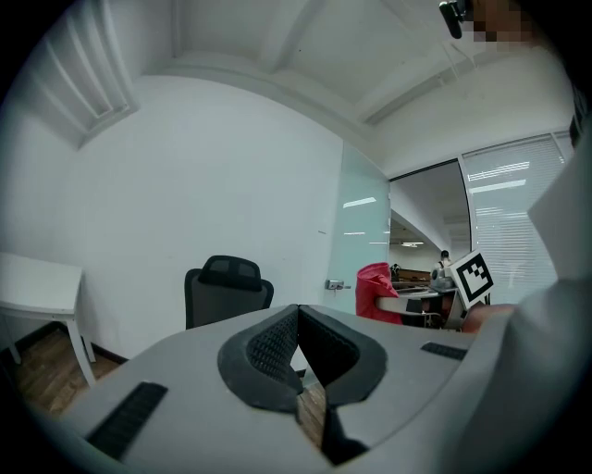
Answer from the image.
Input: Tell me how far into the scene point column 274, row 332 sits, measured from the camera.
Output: The depth is 7.6 centimetres.
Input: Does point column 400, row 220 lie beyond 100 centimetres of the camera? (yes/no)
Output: yes
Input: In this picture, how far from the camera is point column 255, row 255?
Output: Looks like 92.7 centimetres.
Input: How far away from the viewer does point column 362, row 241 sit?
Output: About 132.5 centimetres from the camera.
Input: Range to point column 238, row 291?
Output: About 76.3 centimetres from the camera.
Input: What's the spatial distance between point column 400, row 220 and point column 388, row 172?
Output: The distance is about 120.9 centimetres.
